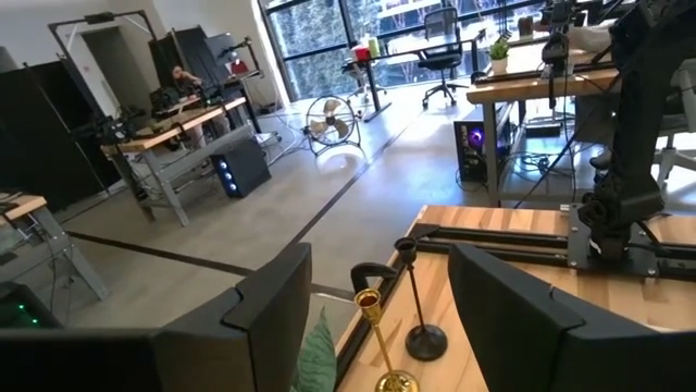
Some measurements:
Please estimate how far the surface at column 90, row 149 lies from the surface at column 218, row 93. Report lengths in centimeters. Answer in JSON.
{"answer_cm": 238.1}
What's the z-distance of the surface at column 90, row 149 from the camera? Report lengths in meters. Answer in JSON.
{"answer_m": 4.822}
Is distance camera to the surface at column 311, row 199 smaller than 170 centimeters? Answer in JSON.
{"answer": false}
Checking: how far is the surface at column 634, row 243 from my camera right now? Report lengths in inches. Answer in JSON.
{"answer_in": 23.9}
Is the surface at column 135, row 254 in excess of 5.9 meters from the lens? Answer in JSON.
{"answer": false}
